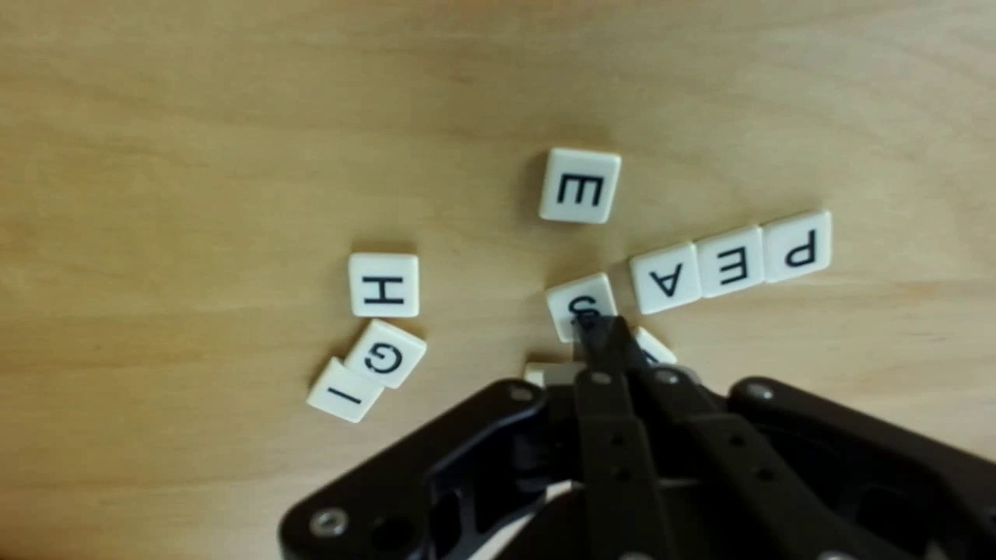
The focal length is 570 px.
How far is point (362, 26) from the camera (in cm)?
12.9
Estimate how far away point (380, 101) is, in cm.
13.7
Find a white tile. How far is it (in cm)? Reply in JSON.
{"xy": [582, 172], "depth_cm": 14.6}
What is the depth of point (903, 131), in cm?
15.2
